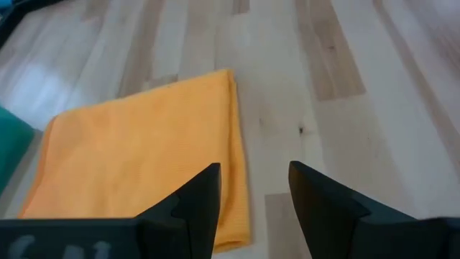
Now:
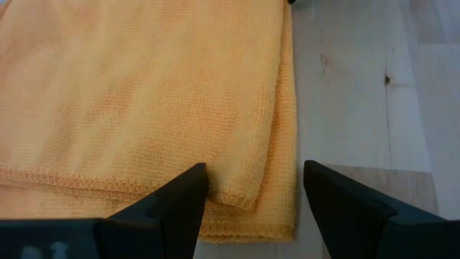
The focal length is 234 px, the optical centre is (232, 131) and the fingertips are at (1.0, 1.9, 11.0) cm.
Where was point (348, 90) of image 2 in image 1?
[277, 141]
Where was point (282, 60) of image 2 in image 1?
[231, 122]
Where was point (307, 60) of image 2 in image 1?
[249, 126]
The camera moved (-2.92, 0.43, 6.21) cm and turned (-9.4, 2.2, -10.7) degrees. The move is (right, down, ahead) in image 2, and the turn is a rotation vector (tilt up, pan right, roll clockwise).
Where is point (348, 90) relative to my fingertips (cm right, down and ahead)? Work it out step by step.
In image 1: (277, 141)
Lens distortion: small
With the camera's turn undone = (277, 141) rotated by (9.4, -2.2, 10.7) degrees = (269, 110)
Parallax in x = 269 - 348 = -79 px
Pixels from centre = 269 - 232 = 37 px
Depth = (focal length * move right - pixels from centre * move ahead) / parallax = (234 * (-2.92) - 37 * 6.21) / (-79) = (-683.28 - 229.77) / (-79) = -913.05 / (-79) = 11.6 cm
Right of the camera = (x - centre x) * depth / focal length = (348 - 232) * 11.6 / 234 = 5.8 cm
Down from the camera = (y - centre y) * depth / focal length = (90 - 131) * 11.6 / 234 = -2.0 cm
Offset = (right, down, depth) - fingertips = (5.8, -2.0, 11.6) - (1.0, 1.9, 11.0) = (4.8, -3.9, 0.6) cm
Between the fingers? no
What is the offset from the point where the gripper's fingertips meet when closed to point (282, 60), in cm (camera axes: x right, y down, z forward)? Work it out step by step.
In image 1: (231, 122)
Lens distortion: small
With the camera's turn undone = (231, 122) rotated by (9.4, -2.2, 10.7) degrees = (227, 82)
Parallax in x = 227 - 282 = -55 px
Pixels from centre = 227 - 232 = -5 px
Depth = (focal length * move right - pixels from centre * move ahead) / parallax = (234 * (-2.92) - (-5) * 6.21) / (-55) = (-683.28 - (-31.05)) / (-55) = -652.23 / (-55) = 11.9 cm
Right of the camera = (x - centre x) * depth / focal length = (282 - 232) * 11.9 / 234 = 2.5 cm
Down from the camera = (y - centre y) * depth / focal length = (60 - 131) * 11.9 / 234 = -3.6 cm
Offset = (right, down, depth) - fingertips = (2.5, -3.6, 11.9) - (1.0, 1.9, 11.0) = (1.5, -5.5, 0.9) cm
Between the fingers? no
